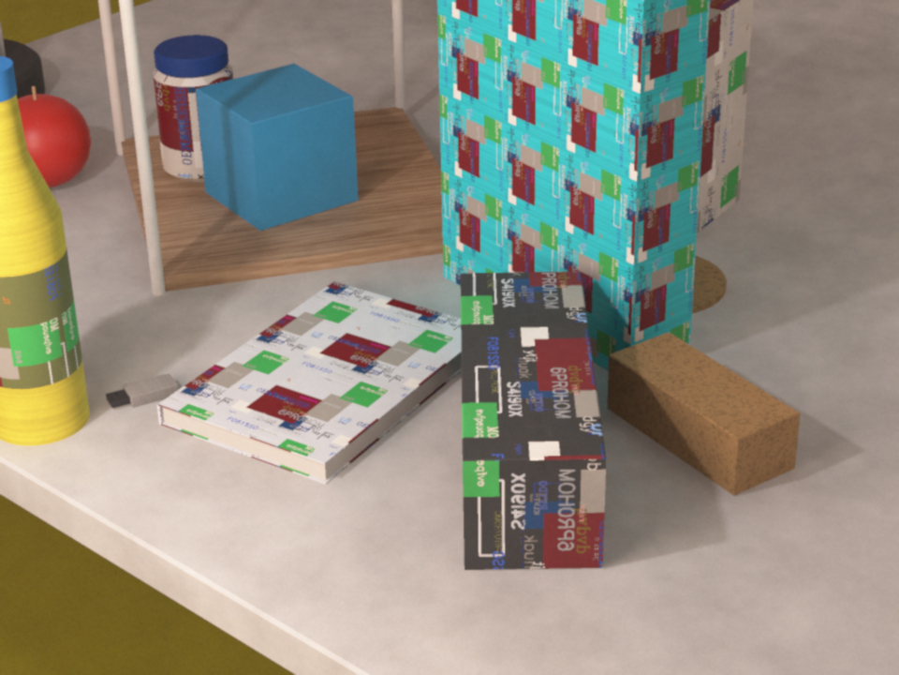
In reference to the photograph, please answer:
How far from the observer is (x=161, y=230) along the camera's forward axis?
1295 mm

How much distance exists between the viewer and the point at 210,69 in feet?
4.336

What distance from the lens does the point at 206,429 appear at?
3.511ft

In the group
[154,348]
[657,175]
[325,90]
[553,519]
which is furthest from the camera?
[325,90]

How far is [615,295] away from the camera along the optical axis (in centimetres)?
110.2

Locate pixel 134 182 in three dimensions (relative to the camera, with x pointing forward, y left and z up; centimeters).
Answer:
(136.8, 24.2, 11.9)

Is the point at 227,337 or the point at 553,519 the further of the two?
the point at 227,337

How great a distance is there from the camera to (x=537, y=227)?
114.3 cm

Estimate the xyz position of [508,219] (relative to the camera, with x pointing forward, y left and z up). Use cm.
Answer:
(116.4, -3.9, 7.7)

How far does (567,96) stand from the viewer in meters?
1.075

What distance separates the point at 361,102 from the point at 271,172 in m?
0.273

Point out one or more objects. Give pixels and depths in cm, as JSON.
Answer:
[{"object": "box", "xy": [277, 145], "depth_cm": 126.8}]

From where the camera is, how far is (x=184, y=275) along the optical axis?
1235mm

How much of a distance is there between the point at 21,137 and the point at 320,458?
248mm

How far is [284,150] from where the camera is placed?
4.176 feet

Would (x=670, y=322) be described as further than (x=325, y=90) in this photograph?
No

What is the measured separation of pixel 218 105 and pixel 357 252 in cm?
14.9

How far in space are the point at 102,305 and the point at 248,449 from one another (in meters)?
0.222
